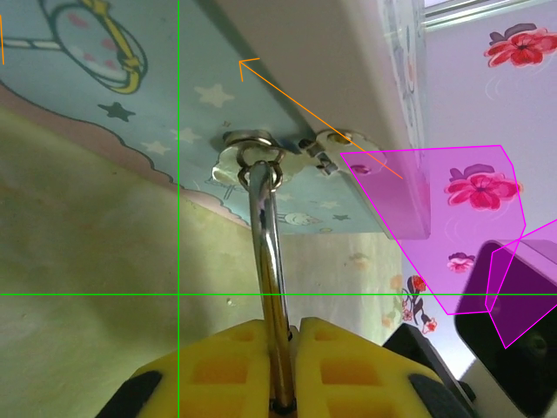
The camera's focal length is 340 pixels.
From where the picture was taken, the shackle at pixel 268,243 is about 78 mm away.
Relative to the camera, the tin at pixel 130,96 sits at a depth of 67 mm.
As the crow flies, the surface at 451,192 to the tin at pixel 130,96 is 676 mm.
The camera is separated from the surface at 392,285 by 494 mm.
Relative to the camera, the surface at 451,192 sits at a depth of 642 mm.
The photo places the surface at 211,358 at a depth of 71 mm.
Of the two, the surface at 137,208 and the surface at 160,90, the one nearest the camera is the surface at 160,90.
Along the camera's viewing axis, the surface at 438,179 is 657 mm out.
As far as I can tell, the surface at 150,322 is 104 mm from the camera.
